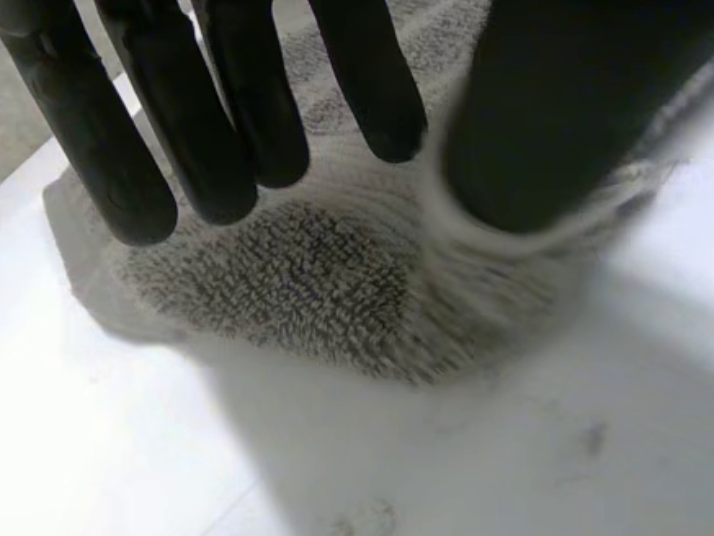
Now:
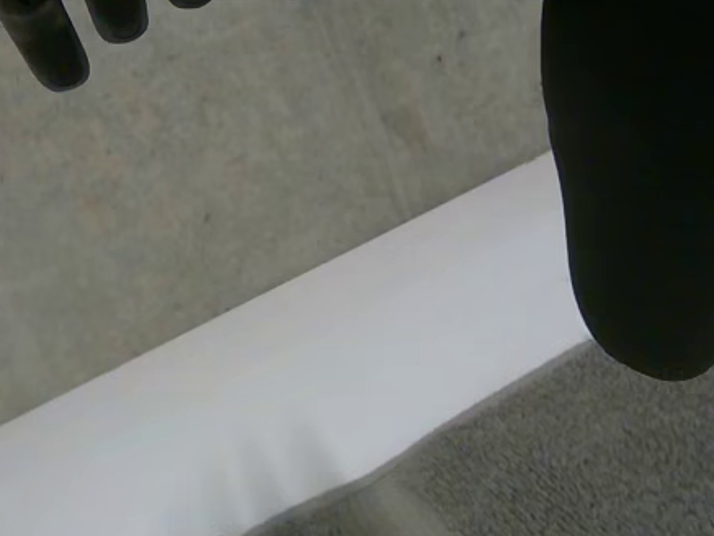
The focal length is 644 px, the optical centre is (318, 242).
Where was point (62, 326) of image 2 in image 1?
out of view
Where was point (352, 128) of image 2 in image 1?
out of view
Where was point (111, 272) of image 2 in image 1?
out of view
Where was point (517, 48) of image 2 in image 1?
out of view
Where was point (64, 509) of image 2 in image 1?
out of view
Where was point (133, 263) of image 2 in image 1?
out of view
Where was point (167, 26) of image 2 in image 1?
out of view
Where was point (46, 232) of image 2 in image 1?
out of view
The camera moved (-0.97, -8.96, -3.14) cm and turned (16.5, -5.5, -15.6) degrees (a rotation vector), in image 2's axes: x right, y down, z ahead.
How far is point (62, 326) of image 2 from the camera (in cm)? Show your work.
Match in image 1: out of view, so can't triangulate
Estimated depth ≈ 64.4 cm
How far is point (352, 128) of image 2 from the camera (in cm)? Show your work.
Match in image 1: out of view, so can't triangulate
Estimated depth ≈ 69.7 cm
